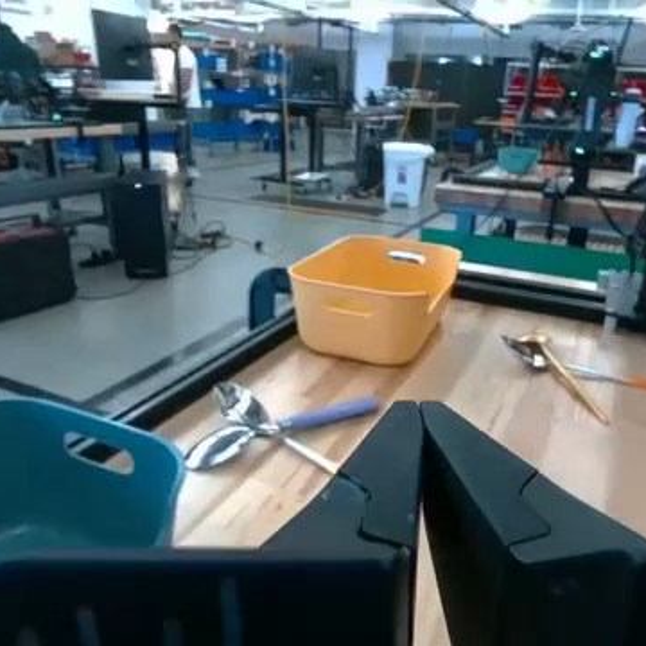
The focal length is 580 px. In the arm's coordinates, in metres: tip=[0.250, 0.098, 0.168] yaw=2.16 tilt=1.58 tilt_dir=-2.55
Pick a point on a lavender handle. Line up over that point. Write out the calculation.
Lavender handle: pixel (361, 406)
Going straight down, the gripper lands: below the image
Error right in the image ≈ -0.010 m
Error up in the image ≈ 0.328 m
Image right, in the arm's axes = (cos(yaw), sin(yaw)) = (cos(2.16), sin(2.16)) = (-0.556, 0.831)
Image up, in the arm's axes = (-sin(yaw), cos(yaw)) = (-0.831, -0.556)
Move = error right · image right + error up · image up = -0.010 · (-0.556, 0.831) + 0.328 · (-0.831, -0.556) = (-0.267, -0.191) m
Goal = tip + move = (0.250, 0.098) + (-0.267, -0.191) = (-0.017, -0.093) m
Distance to move = √((-0.267)² + (-0.191)²) = 0.328 m
Lined up before moving (within 0.02 m)? 0.328 ≥ 0.02, so no
